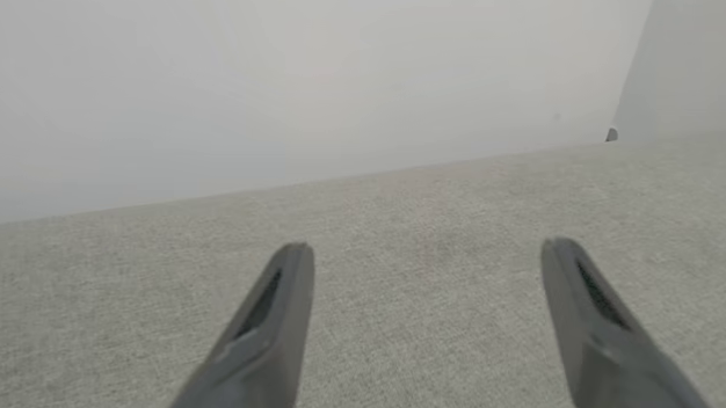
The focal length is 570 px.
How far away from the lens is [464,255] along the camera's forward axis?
278mm

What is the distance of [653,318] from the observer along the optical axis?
0.786ft

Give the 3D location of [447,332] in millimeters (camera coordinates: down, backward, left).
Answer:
(53, -236, -35)

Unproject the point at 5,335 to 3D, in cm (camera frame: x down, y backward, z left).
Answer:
(5.2, -24.3, 14.0)

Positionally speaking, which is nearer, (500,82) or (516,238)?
(516,238)

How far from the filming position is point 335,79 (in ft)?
1.637

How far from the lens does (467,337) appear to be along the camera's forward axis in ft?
0.761

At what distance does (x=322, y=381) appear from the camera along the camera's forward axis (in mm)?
216

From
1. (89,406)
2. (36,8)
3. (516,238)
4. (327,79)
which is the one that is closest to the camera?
(89,406)

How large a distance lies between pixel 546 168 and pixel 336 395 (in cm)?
21.6

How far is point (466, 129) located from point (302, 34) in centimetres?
21.3

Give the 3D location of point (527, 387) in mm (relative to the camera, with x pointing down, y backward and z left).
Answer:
(69, -212, -62)

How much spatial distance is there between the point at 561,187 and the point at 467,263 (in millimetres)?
103

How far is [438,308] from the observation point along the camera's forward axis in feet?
0.809

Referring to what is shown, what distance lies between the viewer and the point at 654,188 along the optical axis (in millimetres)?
339

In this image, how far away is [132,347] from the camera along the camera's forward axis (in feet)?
0.770

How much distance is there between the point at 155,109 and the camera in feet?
1.456

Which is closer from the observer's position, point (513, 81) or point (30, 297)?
point (30, 297)

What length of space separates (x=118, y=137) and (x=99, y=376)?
0.855ft

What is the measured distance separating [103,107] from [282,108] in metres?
0.133

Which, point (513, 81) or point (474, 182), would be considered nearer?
point (474, 182)

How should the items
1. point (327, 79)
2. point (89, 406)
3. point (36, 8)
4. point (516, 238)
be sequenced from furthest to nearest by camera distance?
point (327, 79) > point (36, 8) > point (516, 238) > point (89, 406)
